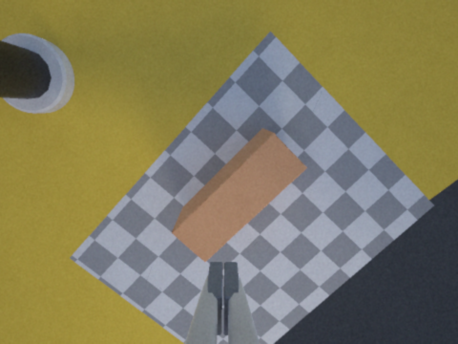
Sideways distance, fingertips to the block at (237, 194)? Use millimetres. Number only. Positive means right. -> 13
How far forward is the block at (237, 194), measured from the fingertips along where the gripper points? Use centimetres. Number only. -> 16.4
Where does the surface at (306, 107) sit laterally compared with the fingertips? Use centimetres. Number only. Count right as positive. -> 10.7
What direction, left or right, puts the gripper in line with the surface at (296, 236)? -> right
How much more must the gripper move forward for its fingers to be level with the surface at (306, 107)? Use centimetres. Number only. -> 24.8
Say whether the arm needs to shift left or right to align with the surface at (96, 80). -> left
